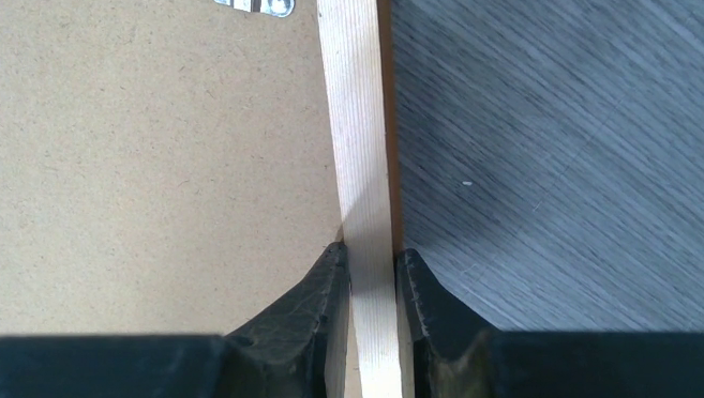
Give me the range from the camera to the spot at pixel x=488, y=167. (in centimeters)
13.8 centimetres
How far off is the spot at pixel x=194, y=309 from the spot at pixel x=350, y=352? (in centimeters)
6.1 centimetres
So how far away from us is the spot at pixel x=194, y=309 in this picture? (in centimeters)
17.9 centimetres
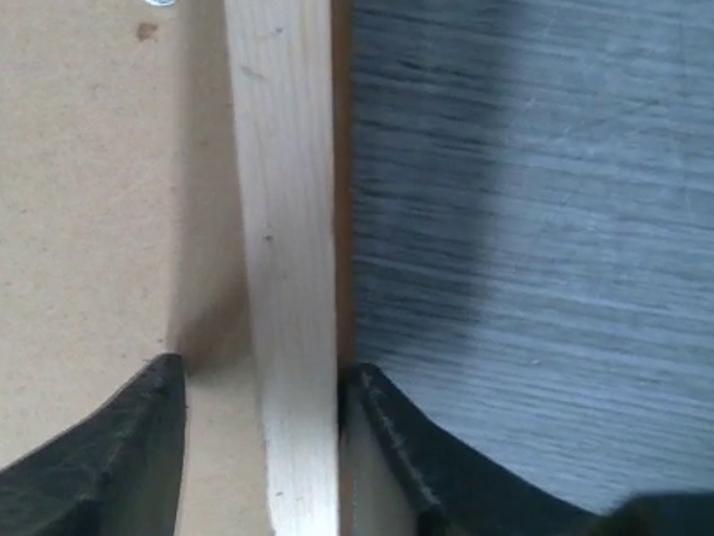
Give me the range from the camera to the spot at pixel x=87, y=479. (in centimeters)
8.3 centimetres
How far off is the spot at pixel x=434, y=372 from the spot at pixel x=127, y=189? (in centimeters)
7.1 centimetres
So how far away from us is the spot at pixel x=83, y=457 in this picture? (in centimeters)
9.0 centimetres
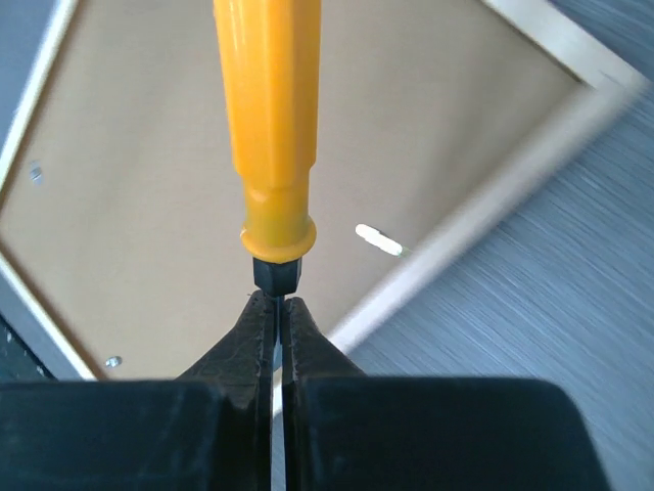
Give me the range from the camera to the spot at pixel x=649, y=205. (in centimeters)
22.7 centimetres
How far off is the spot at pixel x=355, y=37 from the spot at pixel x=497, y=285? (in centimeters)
16.3 centimetres
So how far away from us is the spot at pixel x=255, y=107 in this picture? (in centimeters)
8.0 centimetres
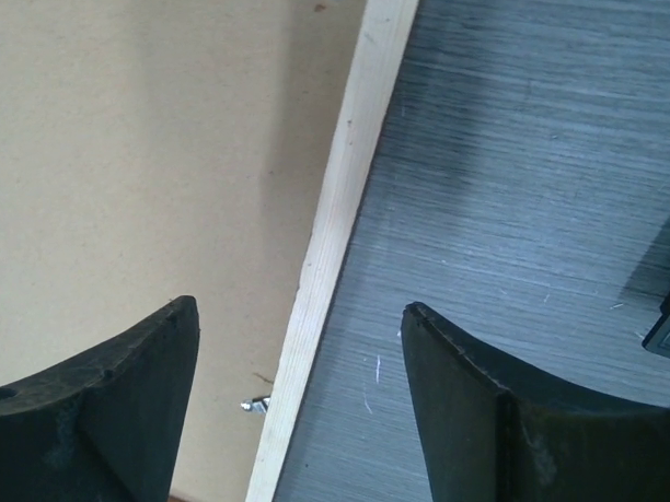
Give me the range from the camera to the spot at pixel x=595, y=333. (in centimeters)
19.5 centimetres
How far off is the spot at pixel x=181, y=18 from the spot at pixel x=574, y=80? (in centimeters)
13.6 centimetres
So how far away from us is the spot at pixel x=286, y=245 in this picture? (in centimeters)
20.2 centimetres
